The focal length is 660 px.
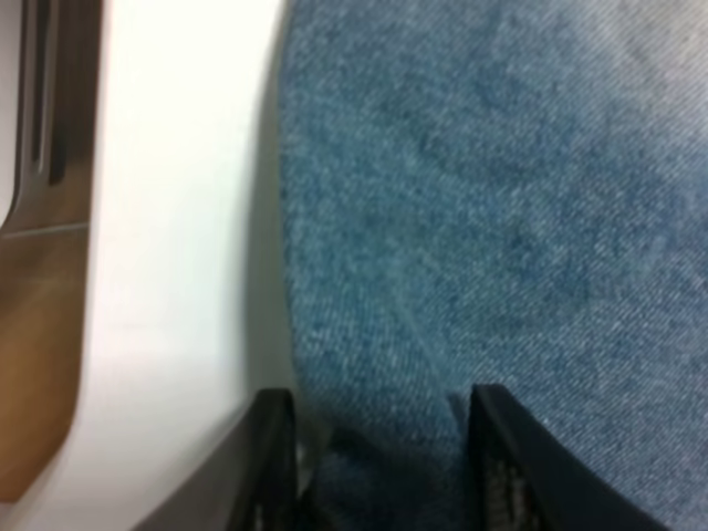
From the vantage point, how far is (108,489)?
121mm

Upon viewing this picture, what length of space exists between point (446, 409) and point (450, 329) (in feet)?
0.05

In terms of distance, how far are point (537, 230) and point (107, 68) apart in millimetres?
78

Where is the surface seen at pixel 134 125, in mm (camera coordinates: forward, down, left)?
(108, -23, 35)

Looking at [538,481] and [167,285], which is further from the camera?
[167,285]

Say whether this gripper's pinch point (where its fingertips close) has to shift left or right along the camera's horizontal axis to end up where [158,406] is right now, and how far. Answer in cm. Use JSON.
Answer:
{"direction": "left", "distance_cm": 3.9}

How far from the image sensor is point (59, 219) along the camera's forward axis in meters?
0.11

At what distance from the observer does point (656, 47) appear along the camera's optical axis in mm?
120

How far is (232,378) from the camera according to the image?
12.0 cm

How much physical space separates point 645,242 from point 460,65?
5.1 cm

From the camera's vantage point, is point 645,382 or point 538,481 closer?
point 538,481

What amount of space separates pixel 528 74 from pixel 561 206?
0.02 meters

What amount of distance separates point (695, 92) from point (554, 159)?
1.21 inches

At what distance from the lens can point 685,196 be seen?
129 mm

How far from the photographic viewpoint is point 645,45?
0.12 metres

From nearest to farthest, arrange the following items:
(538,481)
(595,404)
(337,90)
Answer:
(538,481), (337,90), (595,404)

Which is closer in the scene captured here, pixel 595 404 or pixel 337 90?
pixel 337 90

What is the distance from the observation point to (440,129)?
0.372 feet

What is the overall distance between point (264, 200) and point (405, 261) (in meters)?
0.03

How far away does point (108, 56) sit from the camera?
0.10m

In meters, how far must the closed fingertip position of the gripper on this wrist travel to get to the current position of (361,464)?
0.008

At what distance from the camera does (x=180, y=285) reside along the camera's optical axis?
4.52 inches

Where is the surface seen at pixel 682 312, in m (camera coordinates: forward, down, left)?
(0.136, 0.009, -0.067)

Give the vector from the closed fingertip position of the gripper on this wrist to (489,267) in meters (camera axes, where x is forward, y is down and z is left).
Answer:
(0.001, -0.031, -0.020)

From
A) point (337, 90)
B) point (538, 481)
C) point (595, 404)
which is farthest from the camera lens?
point (595, 404)

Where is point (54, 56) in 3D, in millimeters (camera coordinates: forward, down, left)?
(103, -33, 46)
